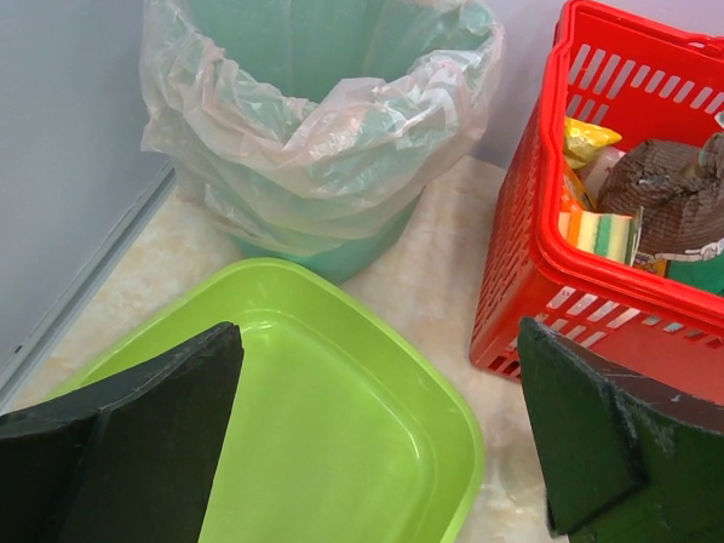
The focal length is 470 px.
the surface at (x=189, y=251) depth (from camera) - 50.6 cm
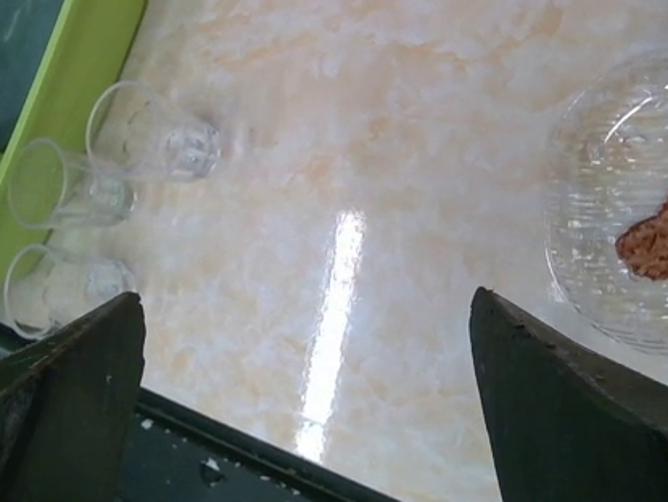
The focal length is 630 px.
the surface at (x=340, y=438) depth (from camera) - 38.2 cm
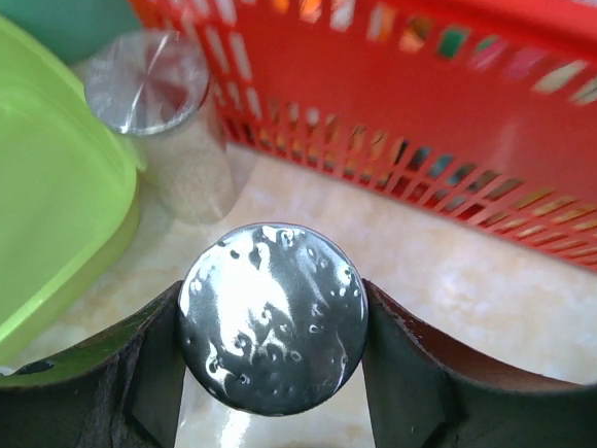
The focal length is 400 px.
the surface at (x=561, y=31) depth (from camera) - 13.8 cm
